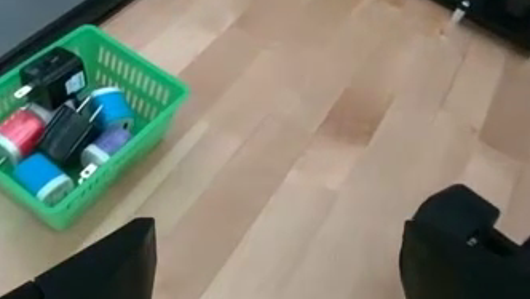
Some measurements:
Align with the green tray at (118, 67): left or right?
a: right b: left
Answer: b
how far forward must the claw go to be level with the green tray
a: 67.0 cm b: 260.7 cm c: 132.2 cm d: 34.0 cm
Answer: d
